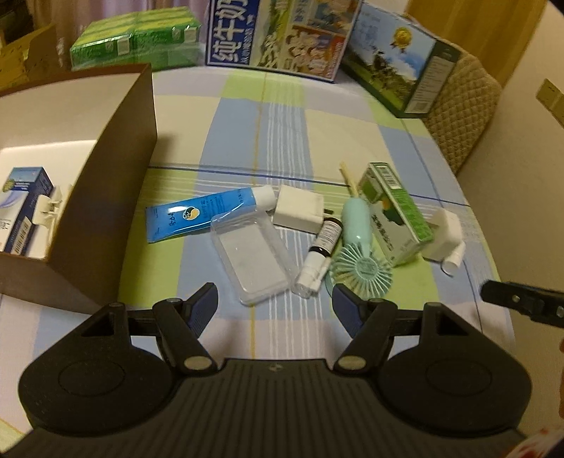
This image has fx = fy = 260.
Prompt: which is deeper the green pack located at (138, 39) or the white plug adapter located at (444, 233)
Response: the green pack

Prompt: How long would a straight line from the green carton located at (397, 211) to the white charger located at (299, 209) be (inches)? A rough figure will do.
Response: 4 inches

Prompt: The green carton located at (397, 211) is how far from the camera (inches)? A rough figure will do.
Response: 10 inches

